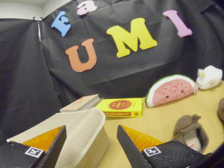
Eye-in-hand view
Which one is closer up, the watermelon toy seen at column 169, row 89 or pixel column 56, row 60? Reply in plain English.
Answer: Of the watermelon toy seen at column 169, row 89 and pixel column 56, row 60, the shallower in depth is the watermelon toy seen at column 169, row 89.
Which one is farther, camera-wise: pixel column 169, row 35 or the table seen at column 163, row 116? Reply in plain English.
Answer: From the camera's viewpoint, the farther of pixel column 169, row 35 and the table seen at column 163, row 116 is pixel column 169, row 35.
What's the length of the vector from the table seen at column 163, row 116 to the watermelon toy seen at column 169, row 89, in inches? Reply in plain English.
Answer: The table seen at column 163, row 116 and the watermelon toy seen at column 169, row 89 are 6.8in apart.
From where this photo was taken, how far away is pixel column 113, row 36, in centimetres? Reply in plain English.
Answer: In this image, the depth of pixel column 113, row 36 is roughly 80.0cm.
